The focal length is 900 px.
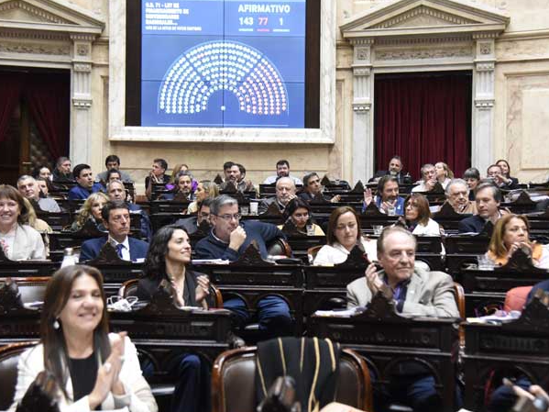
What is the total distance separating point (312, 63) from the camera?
44.8 ft

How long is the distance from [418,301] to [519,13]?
9.74 meters

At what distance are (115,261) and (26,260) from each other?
0.59 metres

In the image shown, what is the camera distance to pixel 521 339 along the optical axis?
12.1ft

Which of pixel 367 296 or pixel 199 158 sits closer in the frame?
pixel 367 296

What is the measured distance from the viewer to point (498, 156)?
13225mm

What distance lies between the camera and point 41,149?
14655 millimetres

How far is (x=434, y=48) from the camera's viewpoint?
13.6 meters

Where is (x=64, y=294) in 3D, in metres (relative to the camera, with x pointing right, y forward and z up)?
(-0.75, 3.23, -0.31)

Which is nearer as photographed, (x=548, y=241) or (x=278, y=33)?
(x=548, y=241)

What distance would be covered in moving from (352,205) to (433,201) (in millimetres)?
902

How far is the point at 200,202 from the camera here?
8354mm

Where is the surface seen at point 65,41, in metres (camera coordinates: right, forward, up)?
(-3.16, 13.64, 2.48)

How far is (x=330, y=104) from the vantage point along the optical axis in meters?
13.6

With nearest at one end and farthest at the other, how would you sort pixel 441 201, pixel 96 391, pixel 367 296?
pixel 96 391 → pixel 367 296 → pixel 441 201

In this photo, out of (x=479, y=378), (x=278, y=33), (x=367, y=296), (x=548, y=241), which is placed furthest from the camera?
(x=278, y=33)

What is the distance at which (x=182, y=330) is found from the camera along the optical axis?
13.9 ft

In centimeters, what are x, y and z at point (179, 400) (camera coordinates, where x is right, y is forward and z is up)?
(-44, 420, -90)

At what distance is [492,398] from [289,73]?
1038 centimetres

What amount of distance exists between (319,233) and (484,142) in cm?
648

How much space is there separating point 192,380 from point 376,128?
10673 mm

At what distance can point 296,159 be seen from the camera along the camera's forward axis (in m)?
13.7

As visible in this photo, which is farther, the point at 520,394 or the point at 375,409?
the point at 375,409
